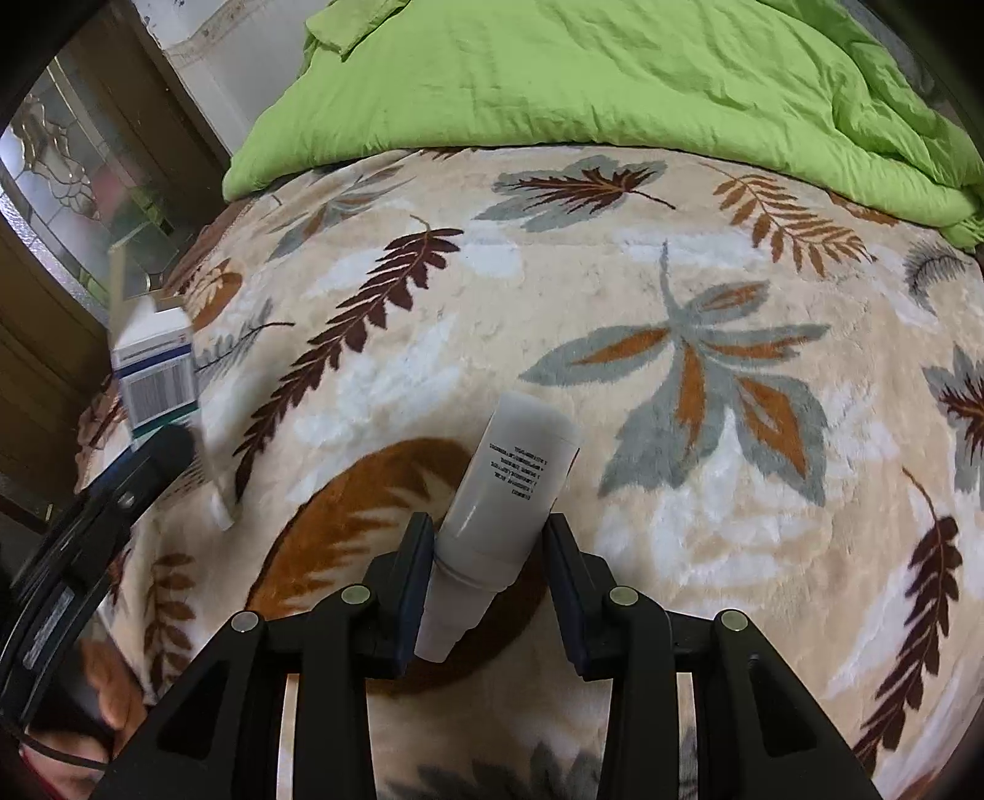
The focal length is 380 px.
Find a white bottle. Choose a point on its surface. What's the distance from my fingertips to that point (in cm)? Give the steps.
Where the fingertips would meet: at (488, 529), depth ≈ 12.9 cm
White bottle: at (505, 493), depth ≈ 10.6 cm
Ahead = object depth − fingertip depth = 10.6 − 12.9 = -2.3 cm
Right of the fingertips ≈ 0.5 cm
Down from the fingertips ≈ -1.7 cm
Distance = √(ahead² + right² + down²) = √((-2.3)² + 0.5² + (-1.7)²) = 2.9 cm
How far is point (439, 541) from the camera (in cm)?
10.8
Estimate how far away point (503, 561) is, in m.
0.103
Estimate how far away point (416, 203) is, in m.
0.286
